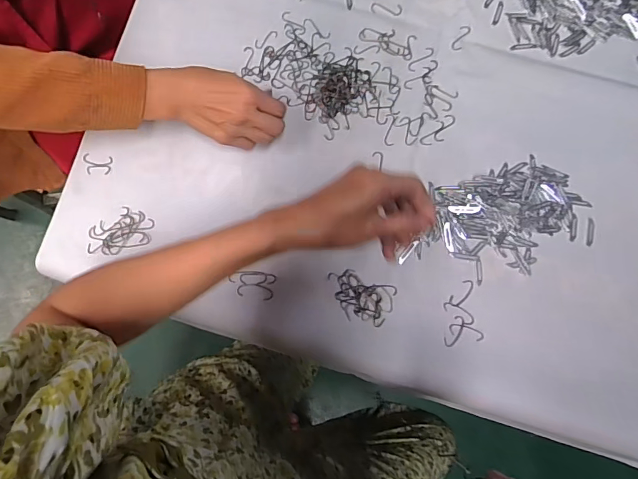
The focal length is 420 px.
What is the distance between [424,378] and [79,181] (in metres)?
0.454

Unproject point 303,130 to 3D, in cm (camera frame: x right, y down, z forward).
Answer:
(-2.0, -13.2, 51.2)

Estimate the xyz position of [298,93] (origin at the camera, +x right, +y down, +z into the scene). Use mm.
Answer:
(-26, -178, 513)

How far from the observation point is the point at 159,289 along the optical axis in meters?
0.323

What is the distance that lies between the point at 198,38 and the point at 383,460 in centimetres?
64.9

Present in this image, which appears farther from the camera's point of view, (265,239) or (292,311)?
(292,311)

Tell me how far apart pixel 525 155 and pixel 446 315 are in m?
0.219

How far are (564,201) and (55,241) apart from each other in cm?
59.0

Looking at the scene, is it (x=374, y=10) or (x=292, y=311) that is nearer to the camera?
(x=292, y=311)

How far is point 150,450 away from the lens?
0.264 m

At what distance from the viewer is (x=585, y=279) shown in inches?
19.97

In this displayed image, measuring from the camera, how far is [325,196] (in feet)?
1.034

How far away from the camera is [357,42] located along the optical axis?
0.530 metres

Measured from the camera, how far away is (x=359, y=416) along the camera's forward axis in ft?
2.682

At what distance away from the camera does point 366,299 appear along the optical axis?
0.486 metres

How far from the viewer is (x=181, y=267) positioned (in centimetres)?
32.0

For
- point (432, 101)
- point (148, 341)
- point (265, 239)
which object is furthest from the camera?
point (148, 341)

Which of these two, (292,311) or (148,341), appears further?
(148,341)

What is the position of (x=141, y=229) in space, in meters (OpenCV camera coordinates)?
(-0.207, -0.011, 0.472)

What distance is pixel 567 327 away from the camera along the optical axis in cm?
52.0

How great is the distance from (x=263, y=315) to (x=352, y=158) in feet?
0.699

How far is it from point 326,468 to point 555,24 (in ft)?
2.129

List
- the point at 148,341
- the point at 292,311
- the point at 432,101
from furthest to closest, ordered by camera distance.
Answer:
the point at 148,341
the point at 432,101
the point at 292,311
